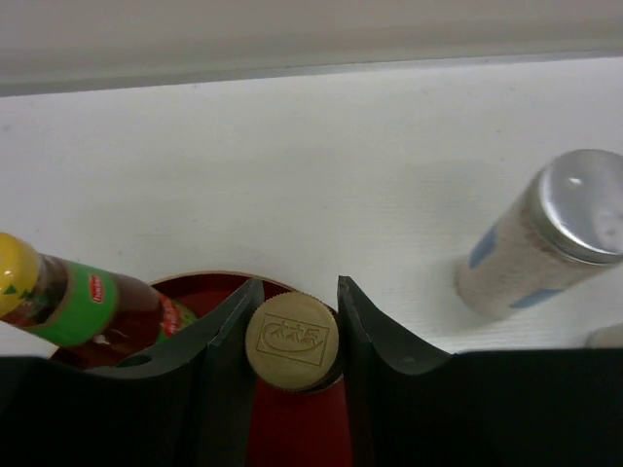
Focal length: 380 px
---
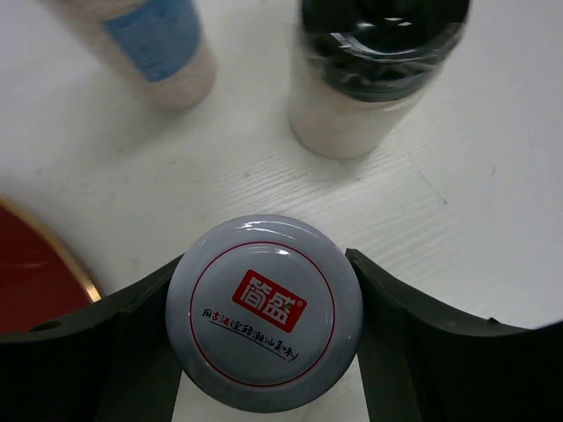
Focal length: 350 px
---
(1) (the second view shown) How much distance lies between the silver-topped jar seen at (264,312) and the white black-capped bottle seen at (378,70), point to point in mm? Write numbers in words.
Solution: eighty-three millimetres
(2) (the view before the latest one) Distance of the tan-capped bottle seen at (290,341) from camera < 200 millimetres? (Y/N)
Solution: Y
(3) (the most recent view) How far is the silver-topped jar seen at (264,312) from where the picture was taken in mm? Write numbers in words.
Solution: ninety-five millimetres
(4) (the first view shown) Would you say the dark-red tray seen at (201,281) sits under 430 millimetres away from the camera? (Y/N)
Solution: Y
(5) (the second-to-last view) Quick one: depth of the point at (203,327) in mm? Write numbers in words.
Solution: ninety-four millimetres
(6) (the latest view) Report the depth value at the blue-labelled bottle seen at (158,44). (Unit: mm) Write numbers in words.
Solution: one hundred fifty-five millimetres
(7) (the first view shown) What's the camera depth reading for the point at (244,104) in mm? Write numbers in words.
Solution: four hundred six millimetres
